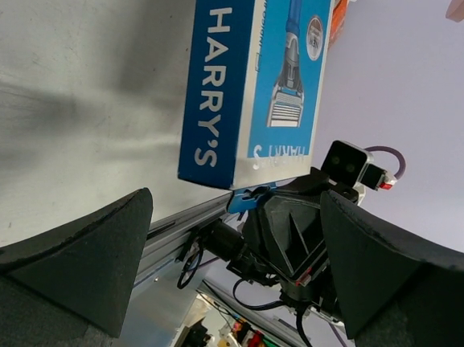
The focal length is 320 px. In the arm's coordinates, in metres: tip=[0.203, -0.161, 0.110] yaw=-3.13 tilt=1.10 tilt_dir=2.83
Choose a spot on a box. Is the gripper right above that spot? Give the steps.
Box: at (260, 37)
Going straight down, the gripper lands at: (207, 177)
Gap right in the image ≈ 0.064 m
Gap up in the image ≈ 0.029 m
Image right, in the arm's axes = (cos(yaw), sin(yaw)) = (cos(-3.13), sin(-3.13)) = (-1.000, -0.012)
Image up, in the arm's axes = (-sin(yaw), cos(yaw)) = (0.012, -1.000)
Move = gap right * image right + gap up * image up = 0.064 * (-1.000, -0.012) + 0.029 * (0.012, -1.000) = (-0.064, -0.030) m
Target = tip + move = (0.203, -0.161) + (-0.064, -0.030) = (0.139, -0.191) m
Distance to move = sqrt((-0.064)^2 + (-0.030)^2) = 0.071 m
Lined up (within 0.02 m)? 0.071 >= 0.02, so no
